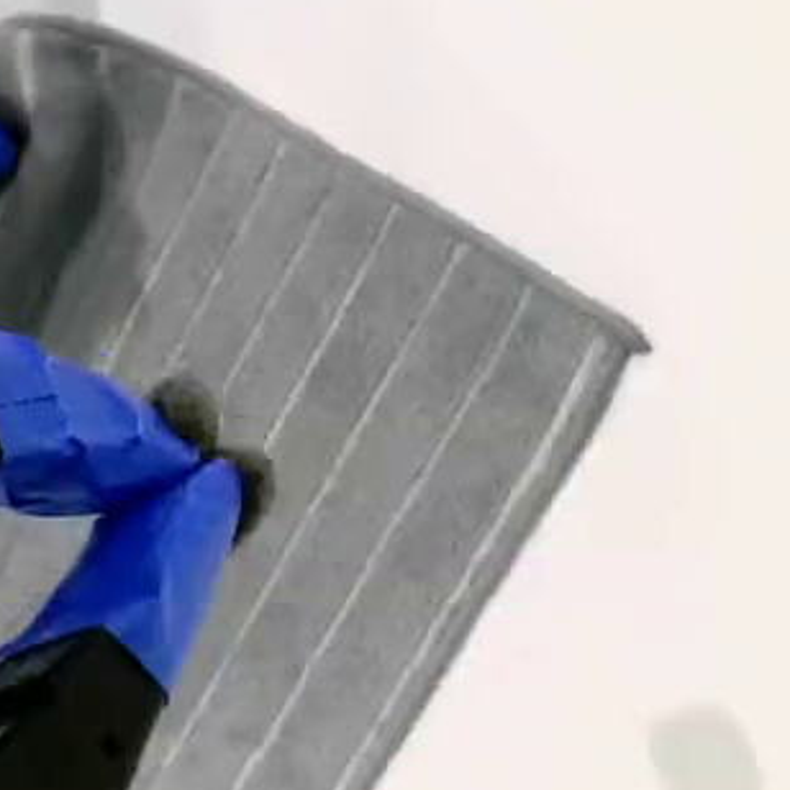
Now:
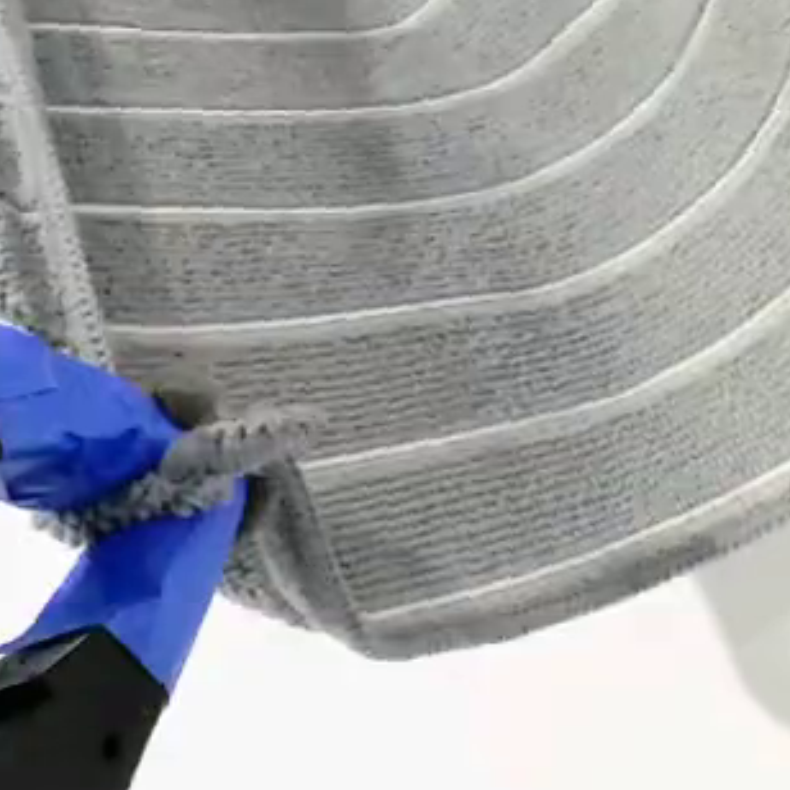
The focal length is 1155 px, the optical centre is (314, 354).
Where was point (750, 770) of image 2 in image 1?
out of view
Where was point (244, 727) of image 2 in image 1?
out of view
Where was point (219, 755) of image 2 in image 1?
out of view
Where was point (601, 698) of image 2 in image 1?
out of view
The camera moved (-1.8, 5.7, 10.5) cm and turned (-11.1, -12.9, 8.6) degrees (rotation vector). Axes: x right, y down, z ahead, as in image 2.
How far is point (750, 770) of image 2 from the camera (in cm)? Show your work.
Same point in image 1: out of view, so can't triangulate
Depth by eye ≈ 21.9 cm
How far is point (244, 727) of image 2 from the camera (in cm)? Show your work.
Same point in image 1: out of view, so can't triangulate
Depth by eye ≈ 35.4 cm
